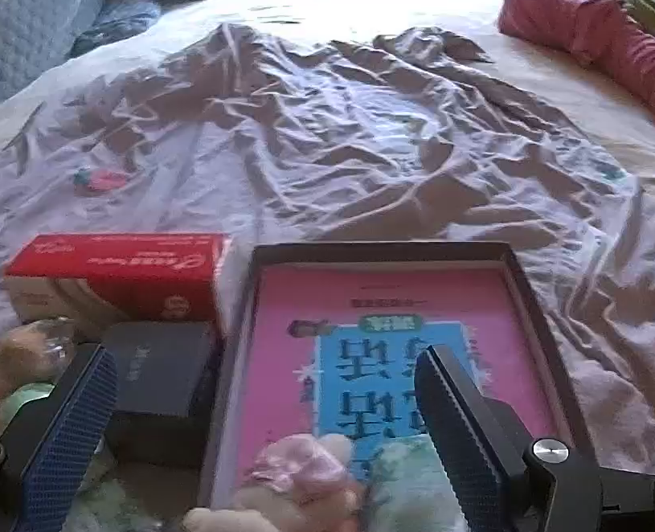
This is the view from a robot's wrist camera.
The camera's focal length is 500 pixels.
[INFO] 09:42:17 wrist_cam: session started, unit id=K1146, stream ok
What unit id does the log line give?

K1146

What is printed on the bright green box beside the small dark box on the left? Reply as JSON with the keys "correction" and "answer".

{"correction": "The box beside the small dark box is red and white, not bright green.", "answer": "It has pale lettering on its red top."}

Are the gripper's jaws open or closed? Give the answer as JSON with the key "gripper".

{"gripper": "open"}

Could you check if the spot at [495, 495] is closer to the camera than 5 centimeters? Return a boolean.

false

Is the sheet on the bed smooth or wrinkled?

The sheet is wrinkled.

